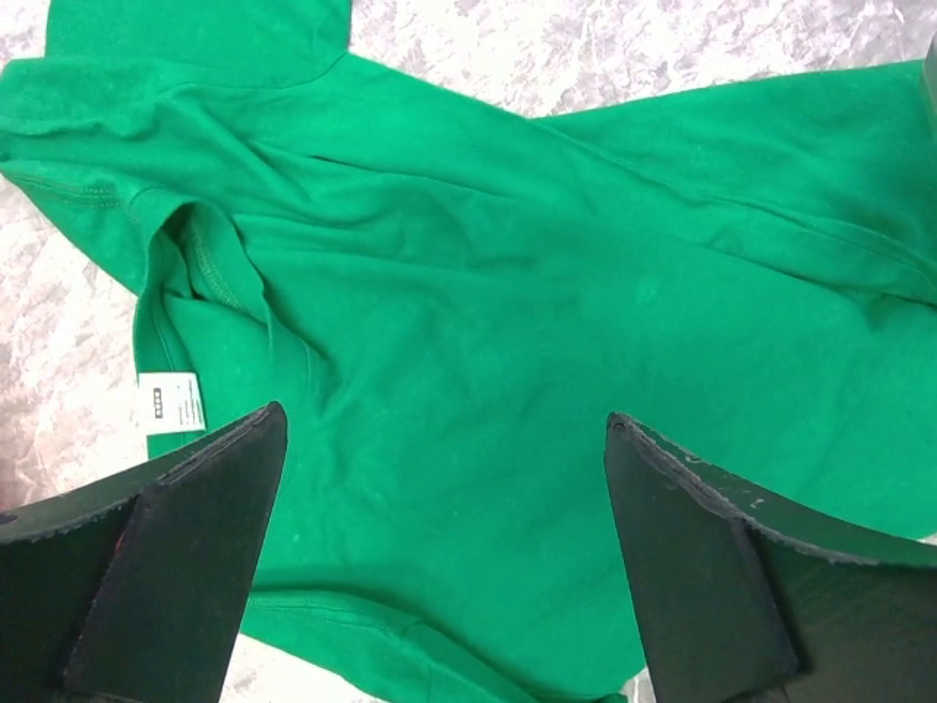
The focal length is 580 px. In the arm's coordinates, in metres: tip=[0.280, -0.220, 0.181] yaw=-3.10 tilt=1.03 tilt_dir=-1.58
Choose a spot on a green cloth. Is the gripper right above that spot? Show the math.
Green cloth: at (454, 279)
Where the gripper would land: (434, 432)
Offset right in the picture ≈ 0.009 m
Offset up in the picture ≈ 0.084 m
Picture right, in the arm's axes = (cos(yaw), sin(yaw)) = (cos(-3.10), sin(-3.10)) = (-0.999, -0.042)
Picture up, in the arm's axes = (-sin(yaw), cos(yaw)) = (0.042, -0.999)
Move = offset right · picture right + offset up · picture up = 0.009 · (-0.999, -0.042) + 0.084 · (0.042, -0.999) = (-0.005, -0.084) m
Target = tip + move = (0.280, -0.220) + (-0.005, -0.084) = (0.275, -0.304) m
Distance to move = √((-0.005)² + (-0.084)²) = 0.084 m
Lined up (within 0.02 m)? 0.084 ≥ 0.02, so no
